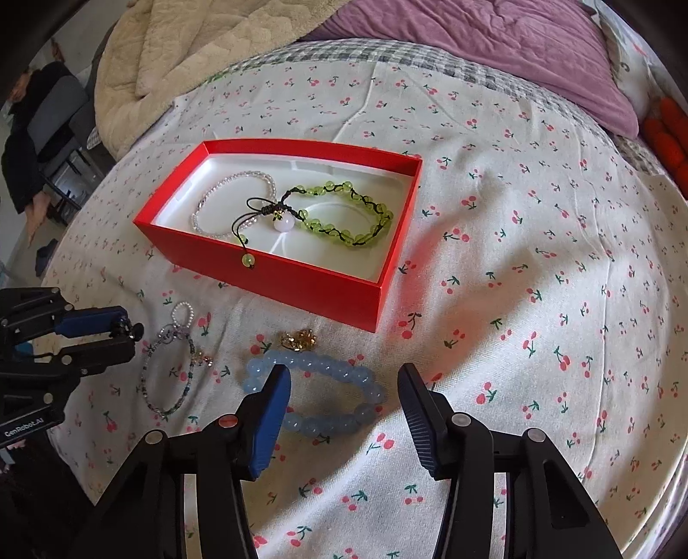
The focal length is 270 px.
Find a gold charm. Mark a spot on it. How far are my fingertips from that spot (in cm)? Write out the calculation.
Where the fingertips would meet: at (347, 375), depth ≈ 12.9 cm
Gold charm: at (302, 340), depth ≈ 15.6 cm
Forward = object depth - fingertip depth = 15.6 - 12.9 = 2.7 cm
Right of the fingertips ≈ -2.7 cm
Down from the fingertips ≈ -1.4 cm
Distance = √(forward² + right² + down²) = √(2.7² + (-2.7)² + (-1.4)²) = 4.1 cm
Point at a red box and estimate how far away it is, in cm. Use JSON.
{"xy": [342, 297], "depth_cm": 12.4}
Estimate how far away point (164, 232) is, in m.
0.13
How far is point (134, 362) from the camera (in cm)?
15.6
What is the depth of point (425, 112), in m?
0.24
